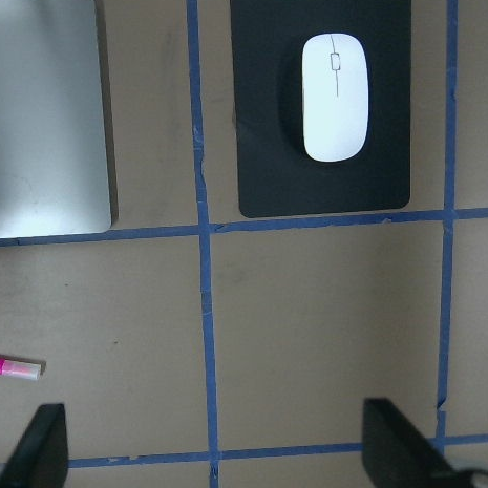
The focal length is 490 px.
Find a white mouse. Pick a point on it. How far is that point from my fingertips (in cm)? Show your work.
Where the fingertips would meet: at (211, 413), depth ≈ 16.0 cm
White mouse: at (335, 86), depth ≈ 42.5 cm
Forward = object depth - fingertip depth = 42.5 - 16.0 = 26.5 cm
Right of the fingertips ≈ 12.8 cm
Down from the fingertips ≈ -19.0 cm
Total distance = √(forward² + right² + down²) = √(26.5² + 12.8² + (-19.0)²) = 35.0 cm
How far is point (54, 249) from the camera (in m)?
0.47
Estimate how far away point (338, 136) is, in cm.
43.5
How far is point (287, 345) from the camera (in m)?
0.49
